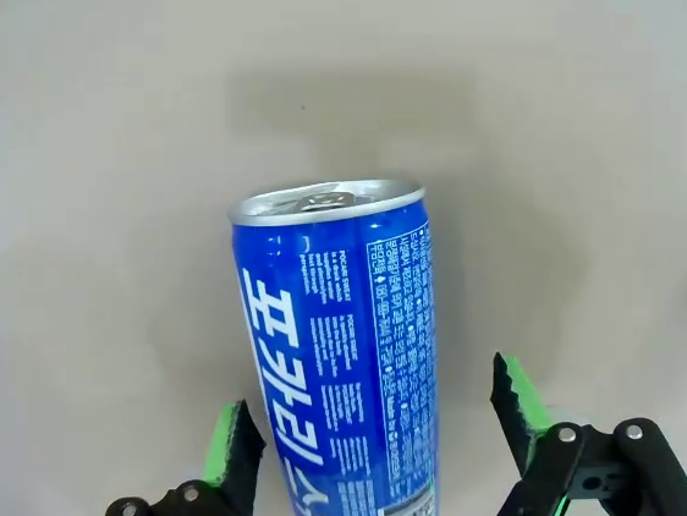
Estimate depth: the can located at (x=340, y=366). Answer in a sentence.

The estimated depth of the can located at (x=340, y=366) from the camera is 99 millimetres.

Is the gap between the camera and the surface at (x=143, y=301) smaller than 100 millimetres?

No

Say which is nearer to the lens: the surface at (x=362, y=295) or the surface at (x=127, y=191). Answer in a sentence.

Of the surface at (x=362, y=295) and the surface at (x=127, y=191), the shallower in depth is the surface at (x=362, y=295).

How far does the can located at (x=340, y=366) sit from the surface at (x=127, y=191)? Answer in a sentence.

The distance separating the surface at (x=127, y=191) and the can located at (x=340, y=366) is roughly 90 millimetres.

